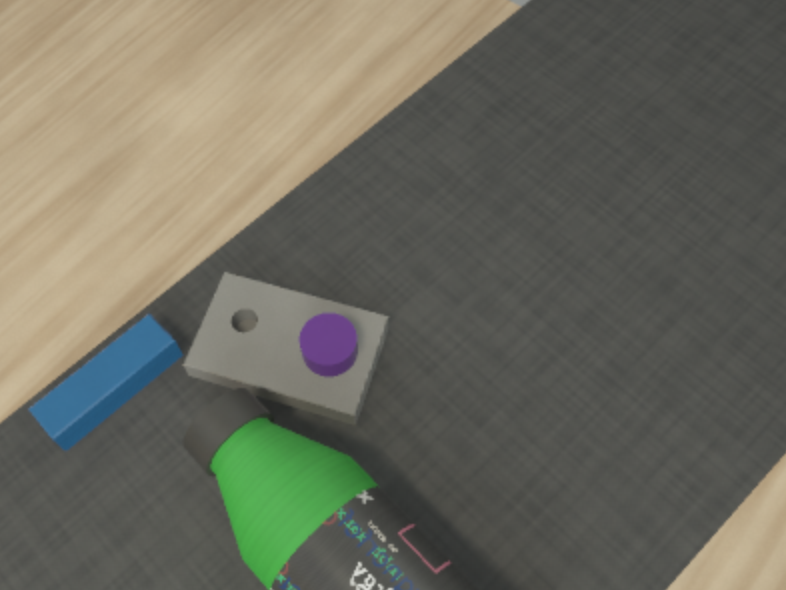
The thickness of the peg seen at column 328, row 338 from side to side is 21 mm.
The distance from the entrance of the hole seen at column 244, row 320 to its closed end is 10 mm.
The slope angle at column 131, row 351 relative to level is 0 deg.
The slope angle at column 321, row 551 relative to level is 14 deg.
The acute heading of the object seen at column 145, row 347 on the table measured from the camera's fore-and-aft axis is 46 deg.
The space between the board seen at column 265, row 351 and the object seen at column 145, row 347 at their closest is 5 mm.
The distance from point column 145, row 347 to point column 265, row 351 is 46 mm.
